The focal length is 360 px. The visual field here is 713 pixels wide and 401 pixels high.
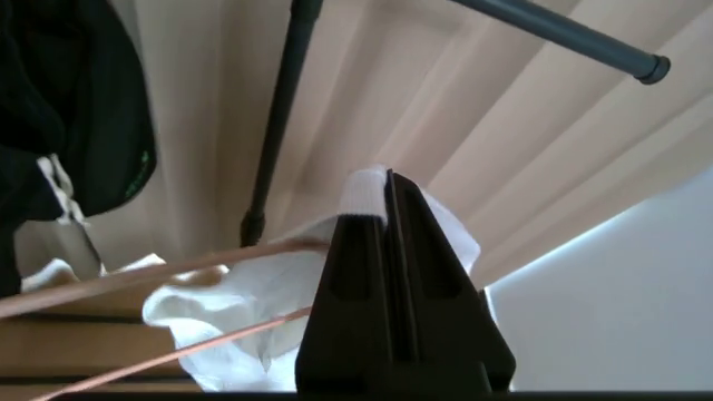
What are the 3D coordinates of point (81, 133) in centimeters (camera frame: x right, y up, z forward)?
(-37.8, 9.5, 49.3)

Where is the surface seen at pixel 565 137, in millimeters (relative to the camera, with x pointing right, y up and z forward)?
(419, 128, 717)

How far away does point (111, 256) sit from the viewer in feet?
3.513

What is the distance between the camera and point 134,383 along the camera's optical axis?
1021 millimetres

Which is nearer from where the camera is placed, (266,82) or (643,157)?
(266,82)

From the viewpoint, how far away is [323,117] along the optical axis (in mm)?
717

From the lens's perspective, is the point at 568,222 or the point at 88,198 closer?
the point at 88,198

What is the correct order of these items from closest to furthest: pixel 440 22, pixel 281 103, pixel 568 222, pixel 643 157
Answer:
pixel 281 103
pixel 440 22
pixel 643 157
pixel 568 222

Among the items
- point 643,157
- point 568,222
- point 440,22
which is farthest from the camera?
point 568,222

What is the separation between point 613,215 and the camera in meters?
0.955

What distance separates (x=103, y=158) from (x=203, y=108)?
0.622ft

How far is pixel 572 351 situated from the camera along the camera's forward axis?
112.1 centimetres

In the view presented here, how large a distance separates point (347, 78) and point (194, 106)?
284mm

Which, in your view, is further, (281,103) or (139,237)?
(139,237)

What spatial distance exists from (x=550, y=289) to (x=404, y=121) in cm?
89.0

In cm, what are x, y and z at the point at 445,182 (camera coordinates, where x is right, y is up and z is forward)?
(20.8, 4.6, 84.2)

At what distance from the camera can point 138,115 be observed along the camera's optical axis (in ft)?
1.950

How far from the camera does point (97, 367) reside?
3.324 ft

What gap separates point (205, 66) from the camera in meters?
0.594

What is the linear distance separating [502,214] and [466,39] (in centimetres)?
53.8

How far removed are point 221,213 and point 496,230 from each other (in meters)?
0.762

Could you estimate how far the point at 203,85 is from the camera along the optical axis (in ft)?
2.043

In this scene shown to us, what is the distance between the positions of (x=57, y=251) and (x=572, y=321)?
156.2cm
